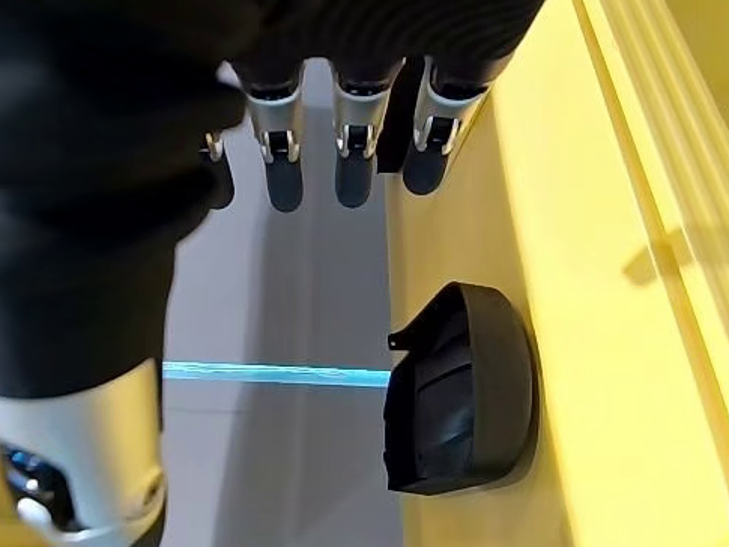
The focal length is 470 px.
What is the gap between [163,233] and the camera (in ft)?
0.199

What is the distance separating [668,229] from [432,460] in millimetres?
259

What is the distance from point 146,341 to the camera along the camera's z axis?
0.070 metres

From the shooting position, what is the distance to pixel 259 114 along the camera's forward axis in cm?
15.4

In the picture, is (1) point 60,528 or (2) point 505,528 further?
(2) point 505,528

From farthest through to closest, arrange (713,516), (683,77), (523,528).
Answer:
(523,528) → (683,77) → (713,516)

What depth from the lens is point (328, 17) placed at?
75mm

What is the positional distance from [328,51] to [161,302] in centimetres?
5.1

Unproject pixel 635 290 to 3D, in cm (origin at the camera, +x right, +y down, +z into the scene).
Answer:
(12.0, 0.8, 22.1)

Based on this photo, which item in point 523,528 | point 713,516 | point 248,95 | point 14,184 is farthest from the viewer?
point 523,528

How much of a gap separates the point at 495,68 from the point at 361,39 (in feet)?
0.110

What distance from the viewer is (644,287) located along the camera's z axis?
0.215 m

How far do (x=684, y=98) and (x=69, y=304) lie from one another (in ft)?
0.876

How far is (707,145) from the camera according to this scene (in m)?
0.220

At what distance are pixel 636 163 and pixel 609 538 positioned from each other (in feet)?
0.566

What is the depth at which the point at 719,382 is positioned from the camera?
0.584 feet

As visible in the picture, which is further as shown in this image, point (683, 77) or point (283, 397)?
point (283, 397)

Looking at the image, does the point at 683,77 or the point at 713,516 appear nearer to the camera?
the point at 713,516

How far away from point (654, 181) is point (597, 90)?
6.7 cm

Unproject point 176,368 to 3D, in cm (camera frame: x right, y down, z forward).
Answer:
(-33.3, 16.9, 81.7)

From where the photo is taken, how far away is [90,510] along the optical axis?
7.9cm

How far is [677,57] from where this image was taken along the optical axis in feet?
0.797

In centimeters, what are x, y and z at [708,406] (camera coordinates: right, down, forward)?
(12.5, 4.9, 18.1)
